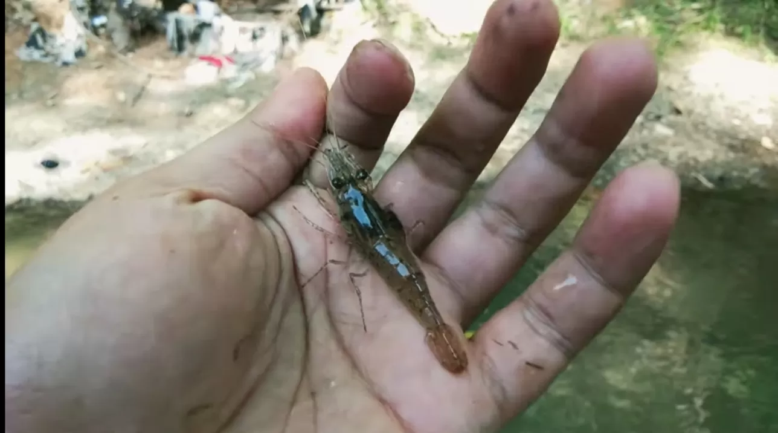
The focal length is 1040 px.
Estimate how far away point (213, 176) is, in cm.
19.6
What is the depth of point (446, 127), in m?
0.21
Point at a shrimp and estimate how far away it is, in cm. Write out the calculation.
Location: (389, 253)
Edge pixels: (327, 149), (461, 371)
Apparent size = √((461 - 327)² + (371 - 149)²) = 259 px
True size ≈ 5.4 cm
Depth = focal length · true size / apparent size = 1040 · 5.4 / 259 = 21.7 cm
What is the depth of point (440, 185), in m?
0.22
